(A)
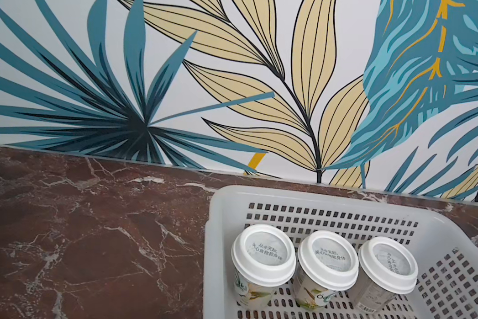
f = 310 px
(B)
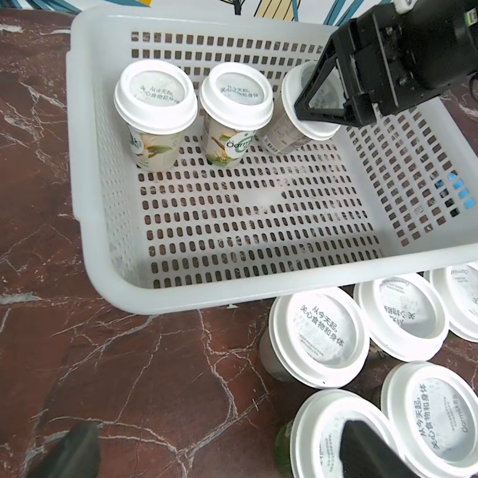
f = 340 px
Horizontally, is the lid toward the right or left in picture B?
Left.

